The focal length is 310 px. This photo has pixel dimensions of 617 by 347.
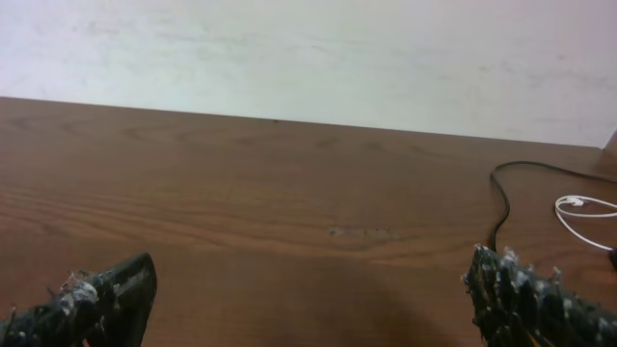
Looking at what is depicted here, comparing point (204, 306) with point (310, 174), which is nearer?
point (204, 306)

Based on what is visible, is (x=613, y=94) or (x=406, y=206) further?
(x=613, y=94)

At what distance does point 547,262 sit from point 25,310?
498 millimetres

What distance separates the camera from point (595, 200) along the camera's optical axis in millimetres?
446

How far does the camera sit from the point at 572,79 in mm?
547

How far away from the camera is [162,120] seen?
0.57m

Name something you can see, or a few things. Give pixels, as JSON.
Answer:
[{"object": "white cable", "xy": [578, 201]}, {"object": "black cable", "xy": [505, 207]}]

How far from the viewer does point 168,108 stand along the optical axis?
0.61m

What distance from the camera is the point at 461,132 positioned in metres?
0.61

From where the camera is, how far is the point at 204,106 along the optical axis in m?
0.61

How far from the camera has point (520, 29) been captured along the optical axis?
0.51 m

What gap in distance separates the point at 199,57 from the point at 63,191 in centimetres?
30.9

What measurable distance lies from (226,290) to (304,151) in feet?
0.91

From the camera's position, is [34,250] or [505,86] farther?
[505,86]

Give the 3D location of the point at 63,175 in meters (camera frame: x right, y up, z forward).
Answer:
(-0.321, -0.005, 0.410)

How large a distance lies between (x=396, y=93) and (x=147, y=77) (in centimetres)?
46.5

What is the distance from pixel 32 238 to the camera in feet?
1.04

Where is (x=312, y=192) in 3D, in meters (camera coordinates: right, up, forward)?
(0.010, -0.027, 0.418)
